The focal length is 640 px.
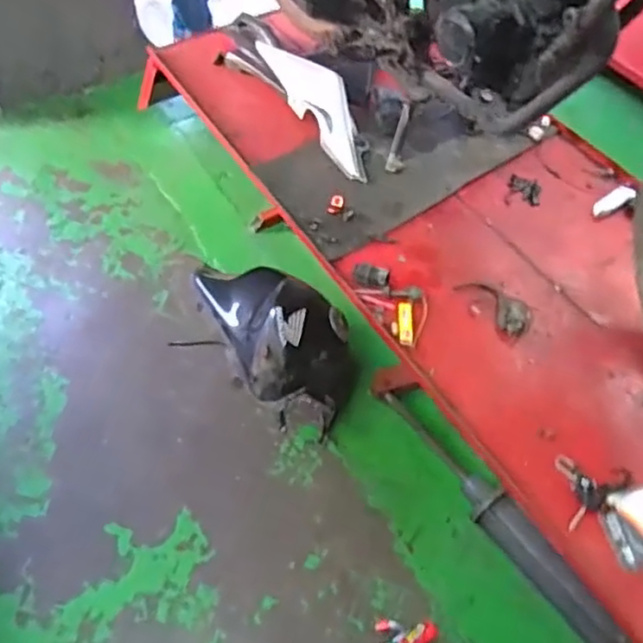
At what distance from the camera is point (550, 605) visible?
4.364ft

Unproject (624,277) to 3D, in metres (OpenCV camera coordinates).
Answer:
(0.605, -0.087, 1.273)

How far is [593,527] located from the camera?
97.3cm

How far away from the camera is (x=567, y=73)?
40.81 inches

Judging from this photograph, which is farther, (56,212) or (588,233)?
(56,212)

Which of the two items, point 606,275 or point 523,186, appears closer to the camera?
point 606,275

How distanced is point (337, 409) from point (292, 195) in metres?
0.581

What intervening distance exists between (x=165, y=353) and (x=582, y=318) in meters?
1.076

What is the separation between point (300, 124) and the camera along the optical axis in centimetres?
155.3

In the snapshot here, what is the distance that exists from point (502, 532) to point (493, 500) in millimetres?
74

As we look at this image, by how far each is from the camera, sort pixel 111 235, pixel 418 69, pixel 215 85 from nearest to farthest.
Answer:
pixel 418 69
pixel 215 85
pixel 111 235

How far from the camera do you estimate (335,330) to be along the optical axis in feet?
4.947

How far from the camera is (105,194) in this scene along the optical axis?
83.59 inches

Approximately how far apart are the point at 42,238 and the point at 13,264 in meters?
0.124

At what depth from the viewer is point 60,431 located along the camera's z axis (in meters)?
1.610

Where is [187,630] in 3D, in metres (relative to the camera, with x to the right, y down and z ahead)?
(-0.279, 0.646, 1.344)

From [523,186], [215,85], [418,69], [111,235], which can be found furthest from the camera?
[111,235]

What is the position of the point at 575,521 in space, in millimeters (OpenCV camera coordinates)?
(393, 310, 985)

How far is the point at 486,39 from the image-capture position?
111.8 cm

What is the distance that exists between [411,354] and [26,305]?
1.188 meters

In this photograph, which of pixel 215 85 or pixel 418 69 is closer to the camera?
pixel 418 69

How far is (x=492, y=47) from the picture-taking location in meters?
1.121

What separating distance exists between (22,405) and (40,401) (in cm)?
4.3
